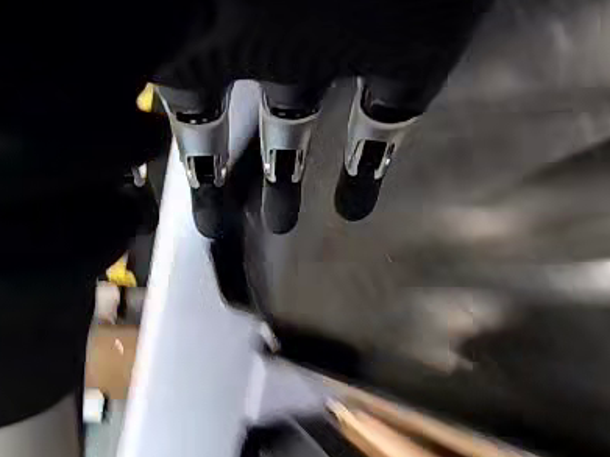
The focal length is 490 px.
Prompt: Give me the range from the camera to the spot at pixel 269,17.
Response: Looks like 7.0cm.

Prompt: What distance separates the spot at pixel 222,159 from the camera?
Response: It's about 14.9cm away.

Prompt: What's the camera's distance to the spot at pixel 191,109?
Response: Roughly 12.9cm.

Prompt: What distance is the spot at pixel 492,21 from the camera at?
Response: Around 16.7cm.

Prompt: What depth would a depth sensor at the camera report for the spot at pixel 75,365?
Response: Roughly 6.3cm from the viewpoint.

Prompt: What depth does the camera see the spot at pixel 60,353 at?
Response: The depth is 5.9cm.

